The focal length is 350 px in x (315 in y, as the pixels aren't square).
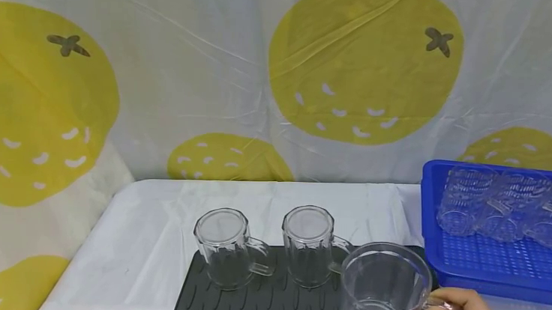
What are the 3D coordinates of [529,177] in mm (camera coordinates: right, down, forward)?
(424, 42, 543)

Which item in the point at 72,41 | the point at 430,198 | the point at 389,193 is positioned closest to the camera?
the point at 430,198

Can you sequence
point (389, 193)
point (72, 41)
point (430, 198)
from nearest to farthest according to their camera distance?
point (430, 198) < point (72, 41) < point (389, 193)

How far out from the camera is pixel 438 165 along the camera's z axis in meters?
0.594

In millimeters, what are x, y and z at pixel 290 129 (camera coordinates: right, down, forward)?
(29, -55, 685)

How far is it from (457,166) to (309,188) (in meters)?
0.312

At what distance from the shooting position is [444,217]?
1.992 feet

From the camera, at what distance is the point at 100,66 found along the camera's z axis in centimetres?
67.3

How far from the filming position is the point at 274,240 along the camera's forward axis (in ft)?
2.063

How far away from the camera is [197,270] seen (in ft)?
1.939

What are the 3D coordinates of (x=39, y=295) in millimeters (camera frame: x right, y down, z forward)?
(-353, 236, 573)

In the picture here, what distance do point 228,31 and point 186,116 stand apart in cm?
21.0

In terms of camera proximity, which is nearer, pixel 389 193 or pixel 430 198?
pixel 430 198

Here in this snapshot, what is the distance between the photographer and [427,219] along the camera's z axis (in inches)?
20.23

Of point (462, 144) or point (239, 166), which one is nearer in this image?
point (462, 144)

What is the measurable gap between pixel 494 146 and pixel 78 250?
81.3cm

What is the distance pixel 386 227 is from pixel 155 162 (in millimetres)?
511

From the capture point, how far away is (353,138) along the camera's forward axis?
67.0 centimetres

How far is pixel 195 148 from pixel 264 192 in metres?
0.173

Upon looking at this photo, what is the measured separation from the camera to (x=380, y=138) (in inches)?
26.00

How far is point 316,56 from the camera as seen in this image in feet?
1.885

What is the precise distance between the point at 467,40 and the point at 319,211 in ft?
1.241

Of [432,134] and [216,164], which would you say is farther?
[216,164]
